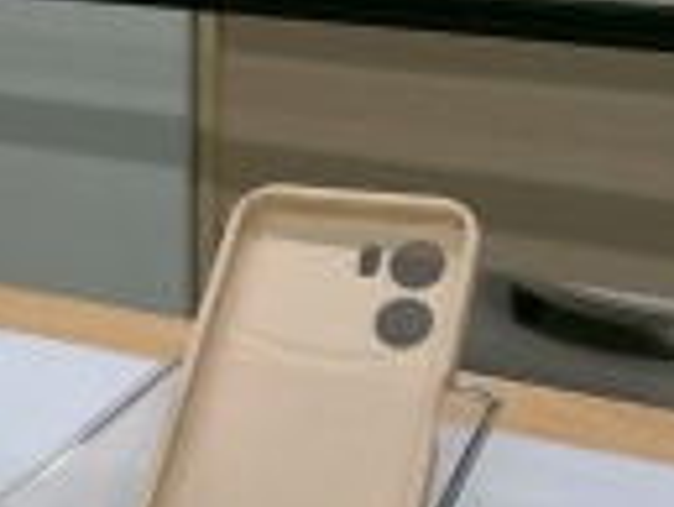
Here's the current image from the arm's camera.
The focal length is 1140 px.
closer one? the surface at <645, 488> / the surface at <263, 326>
Answer: the surface at <263, 326>
Please compute the straight-line distance between the surface at <101, 248> and the beige phone case at <289, 457>. Report lengths in centimeters.
Answer: 145.0 cm
Is the beige phone case at <289, 457> less than 20 cm from the camera? Yes or no?
Answer: no
Is it the case that the surface at <101, 248> lies farther from the camera than the surface at <44, 373>? Yes or no?
Answer: yes
